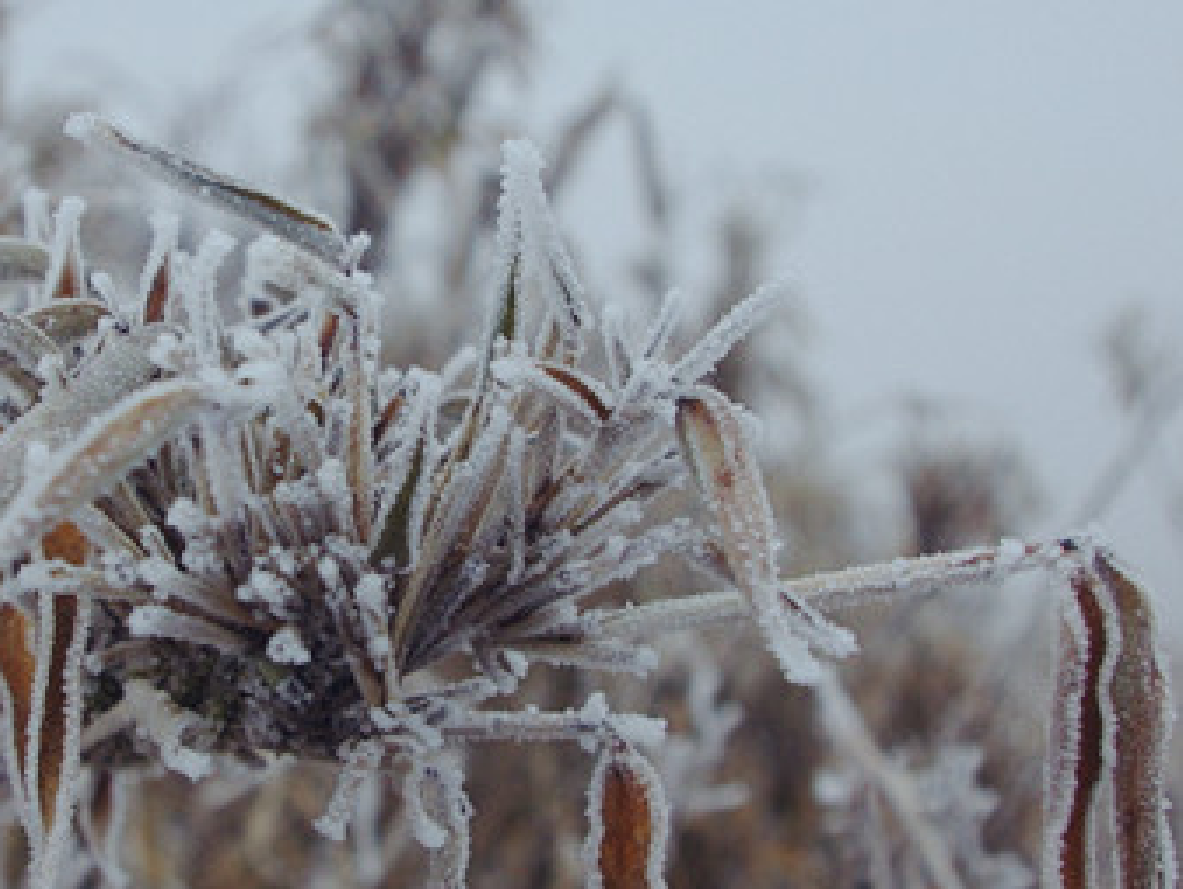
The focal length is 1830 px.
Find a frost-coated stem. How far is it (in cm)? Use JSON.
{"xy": [845, 586], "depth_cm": 19.4}
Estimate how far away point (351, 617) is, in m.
0.19
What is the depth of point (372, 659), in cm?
19.0
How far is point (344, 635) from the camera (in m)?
0.19
